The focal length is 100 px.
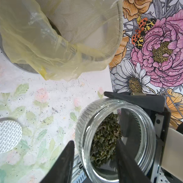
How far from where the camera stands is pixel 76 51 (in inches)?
5.77

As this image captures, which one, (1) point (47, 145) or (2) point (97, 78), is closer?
(1) point (47, 145)

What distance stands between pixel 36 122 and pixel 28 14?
33.3cm

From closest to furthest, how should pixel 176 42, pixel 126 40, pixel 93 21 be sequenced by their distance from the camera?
pixel 93 21
pixel 176 42
pixel 126 40

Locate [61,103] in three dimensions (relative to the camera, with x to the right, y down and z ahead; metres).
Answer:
(-0.123, 0.046, 0.434)

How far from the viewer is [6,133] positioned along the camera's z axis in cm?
30.7

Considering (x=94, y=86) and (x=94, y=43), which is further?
(x=94, y=86)

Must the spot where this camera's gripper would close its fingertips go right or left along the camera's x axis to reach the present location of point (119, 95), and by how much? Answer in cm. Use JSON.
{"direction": "right", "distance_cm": 3.0}

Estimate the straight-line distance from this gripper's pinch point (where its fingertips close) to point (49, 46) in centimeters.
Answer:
12.0

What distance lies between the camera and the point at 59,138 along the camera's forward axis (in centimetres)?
42.0

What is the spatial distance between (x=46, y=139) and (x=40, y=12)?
37.9 centimetres

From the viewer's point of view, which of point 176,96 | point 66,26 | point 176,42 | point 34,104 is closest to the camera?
point 34,104

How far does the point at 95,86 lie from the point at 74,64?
0.433 metres

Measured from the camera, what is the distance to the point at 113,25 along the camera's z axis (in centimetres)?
27.3

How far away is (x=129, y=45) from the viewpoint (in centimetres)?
64.2

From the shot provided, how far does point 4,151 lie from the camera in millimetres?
303

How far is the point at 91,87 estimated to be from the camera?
1.827 feet

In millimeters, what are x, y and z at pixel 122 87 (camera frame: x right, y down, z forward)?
(229, -30, 731)

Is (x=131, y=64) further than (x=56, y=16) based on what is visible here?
Yes

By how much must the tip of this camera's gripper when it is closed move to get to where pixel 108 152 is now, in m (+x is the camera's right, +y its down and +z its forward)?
(0.016, 0.020, 0.026)

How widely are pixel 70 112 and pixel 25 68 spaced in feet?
0.756

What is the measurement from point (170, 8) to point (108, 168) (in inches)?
26.96

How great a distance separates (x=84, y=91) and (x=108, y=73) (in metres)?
0.233

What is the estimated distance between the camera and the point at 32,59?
0.158 meters

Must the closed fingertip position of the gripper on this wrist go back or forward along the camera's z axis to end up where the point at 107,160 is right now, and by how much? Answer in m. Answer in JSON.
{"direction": "forward", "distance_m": 0.023}

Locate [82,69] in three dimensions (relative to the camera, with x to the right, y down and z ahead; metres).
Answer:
(-0.014, -0.034, 0.169)

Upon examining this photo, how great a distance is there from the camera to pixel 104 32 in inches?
11.31
